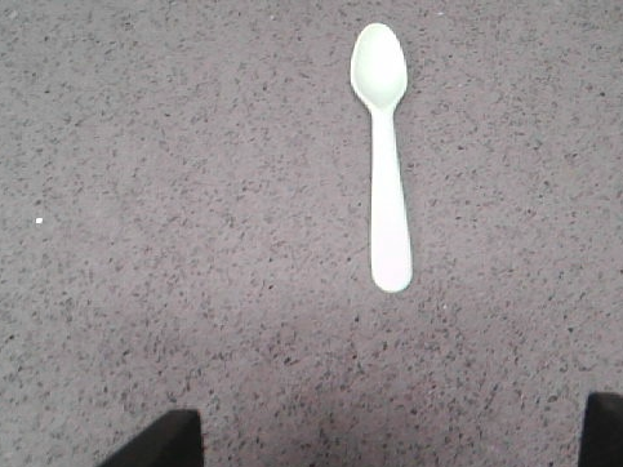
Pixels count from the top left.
> What's the fingertip-to-target distance if the target is the spoon at (383, 154)?
Options: 24.7 cm | 40.5 cm
24.7 cm
